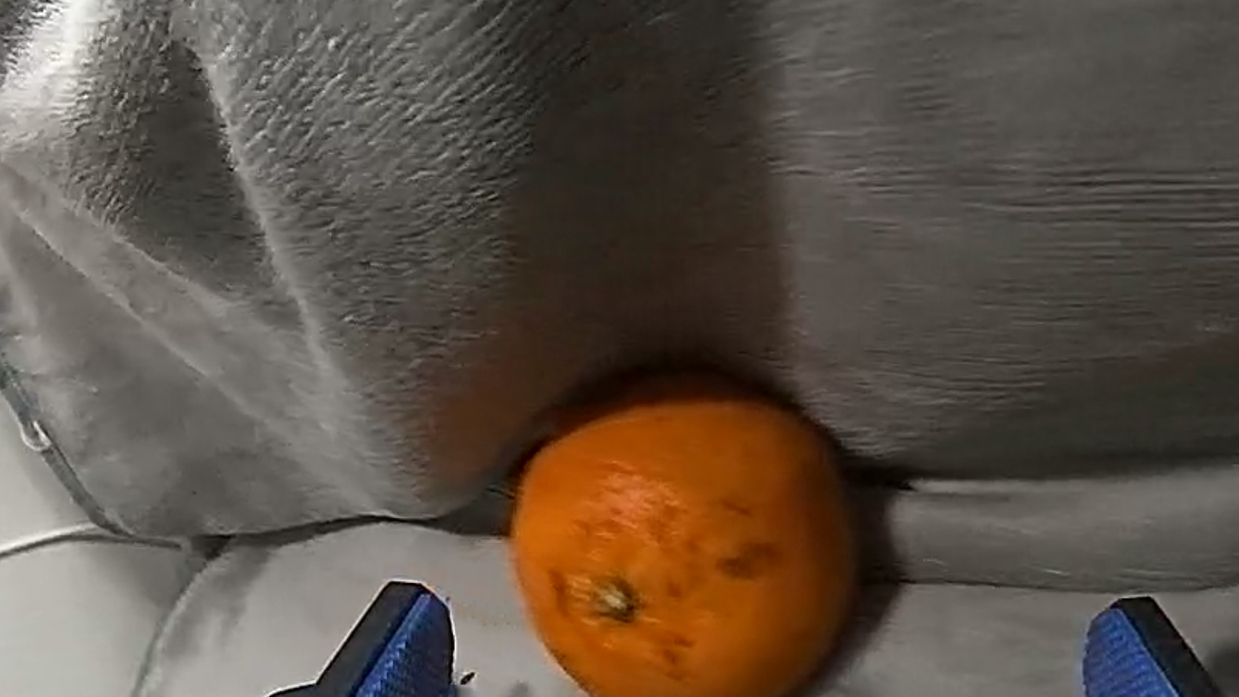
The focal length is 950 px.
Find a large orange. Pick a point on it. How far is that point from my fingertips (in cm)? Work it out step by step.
Where the fingertips would meet: pixel (765, 612), depth ≈ 12.9 cm
Large orange: pixel (677, 529), depth ≈ 17.0 cm
Ahead = object depth - fingertip depth = 17.0 - 12.9 = 4.1 cm
Right of the fingertips ≈ -1.6 cm
Down from the fingertips ≈ -0.4 cm
Distance = sqrt(ahead^2 + right^2 + down^2) = sqrt(4.1^2 + (-1.6)^2 + (-0.4)^2) = 4.4 cm
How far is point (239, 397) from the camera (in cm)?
24.3
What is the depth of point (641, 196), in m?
0.130
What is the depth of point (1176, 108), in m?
0.080
